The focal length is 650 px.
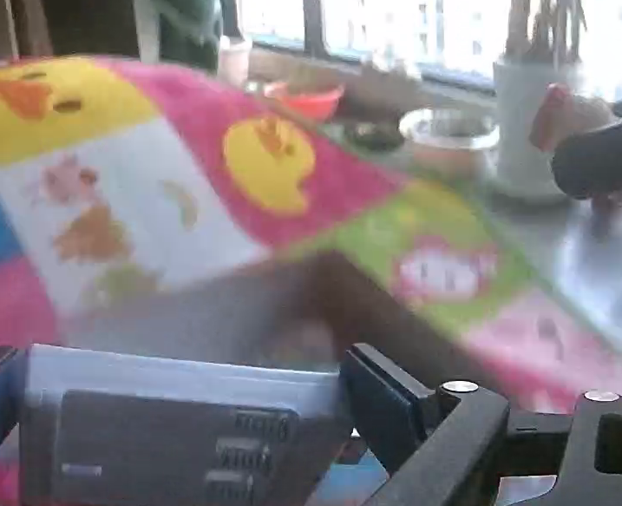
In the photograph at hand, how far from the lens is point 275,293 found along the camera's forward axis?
433mm

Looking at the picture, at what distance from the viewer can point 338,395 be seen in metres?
0.141

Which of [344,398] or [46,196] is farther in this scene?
[46,196]

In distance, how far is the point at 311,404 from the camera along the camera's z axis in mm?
137

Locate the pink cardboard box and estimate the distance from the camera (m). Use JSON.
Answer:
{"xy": [247, 311], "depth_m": 0.425}

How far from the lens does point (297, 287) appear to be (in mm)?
441

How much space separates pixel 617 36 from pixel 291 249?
1.683 metres

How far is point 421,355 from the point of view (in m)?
0.373

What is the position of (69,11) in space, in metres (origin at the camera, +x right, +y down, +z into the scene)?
(-0.405, -0.415, 1.004)

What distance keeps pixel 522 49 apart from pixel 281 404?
187.7cm

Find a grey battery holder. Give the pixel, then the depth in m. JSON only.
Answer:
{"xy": [168, 441], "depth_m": 0.132}

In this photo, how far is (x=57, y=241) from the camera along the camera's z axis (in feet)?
1.678

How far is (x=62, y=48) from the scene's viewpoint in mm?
1011

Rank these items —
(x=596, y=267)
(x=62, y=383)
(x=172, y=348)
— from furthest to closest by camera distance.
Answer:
(x=596, y=267), (x=172, y=348), (x=62, y=383)

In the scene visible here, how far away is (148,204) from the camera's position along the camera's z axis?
1.885 feet

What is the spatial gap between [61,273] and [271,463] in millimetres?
406

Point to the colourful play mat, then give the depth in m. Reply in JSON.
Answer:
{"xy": [90, 189], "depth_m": 0.556}

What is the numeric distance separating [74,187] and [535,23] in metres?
1.609

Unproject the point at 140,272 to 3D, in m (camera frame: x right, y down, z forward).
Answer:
(-0.142, 0.017, 0.534)

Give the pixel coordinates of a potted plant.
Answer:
[516,128]

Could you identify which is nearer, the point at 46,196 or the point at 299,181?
the point at 46,196
